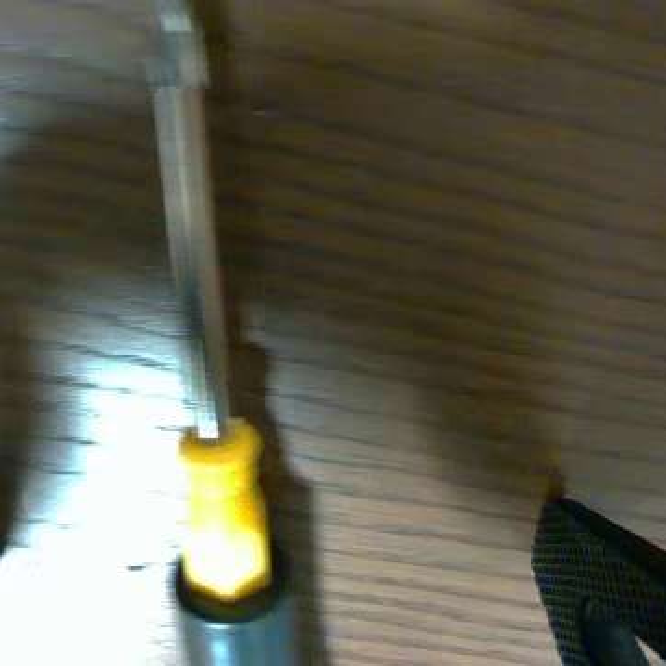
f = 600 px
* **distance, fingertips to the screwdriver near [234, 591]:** 1.3cm.
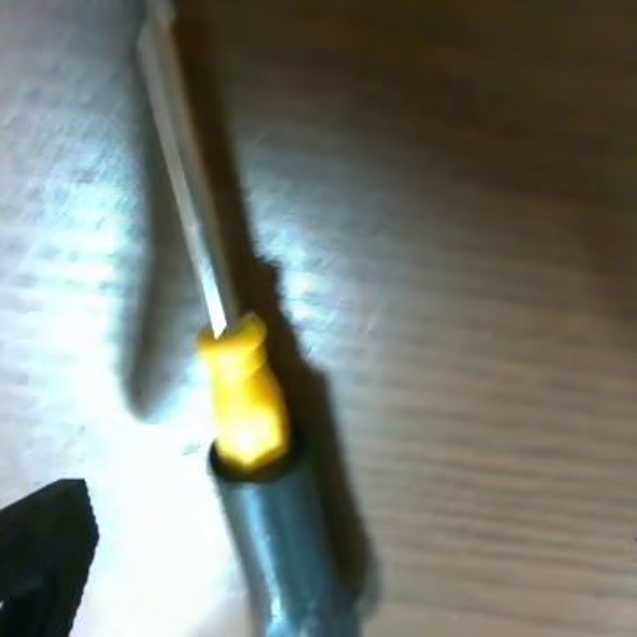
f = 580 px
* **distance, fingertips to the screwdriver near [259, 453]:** 2.1cm.
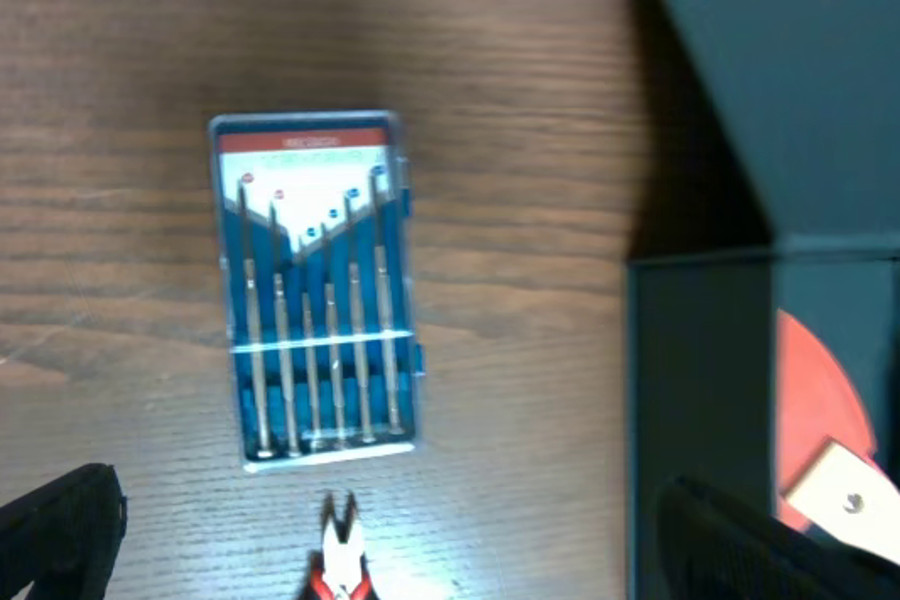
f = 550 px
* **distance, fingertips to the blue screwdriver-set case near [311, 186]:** 14.8cm.
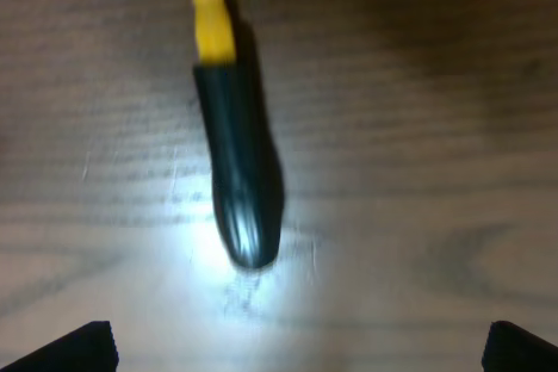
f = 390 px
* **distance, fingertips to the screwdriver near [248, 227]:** 5.3cm.
